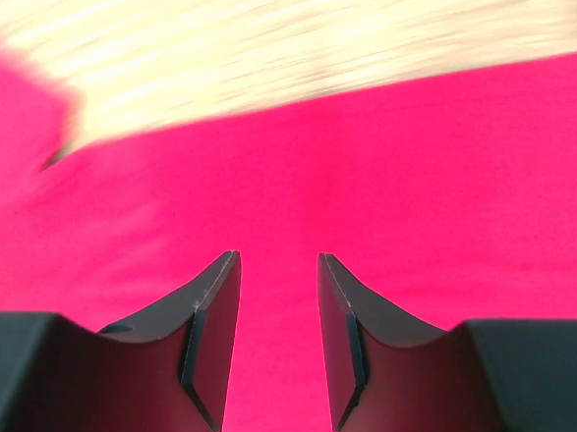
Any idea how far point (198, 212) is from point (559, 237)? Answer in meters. approx. 0.213 m
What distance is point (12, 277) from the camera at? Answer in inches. approx. 12.5 in
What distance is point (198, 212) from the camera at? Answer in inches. approx. 10.2 in
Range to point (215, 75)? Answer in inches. approx. 9.7 in
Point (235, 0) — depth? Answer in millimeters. approx. 237 mm
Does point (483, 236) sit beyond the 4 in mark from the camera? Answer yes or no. yes
